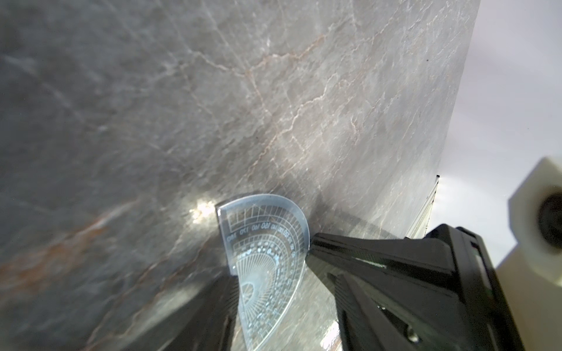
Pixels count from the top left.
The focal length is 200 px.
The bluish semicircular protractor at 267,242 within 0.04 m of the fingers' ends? Yep
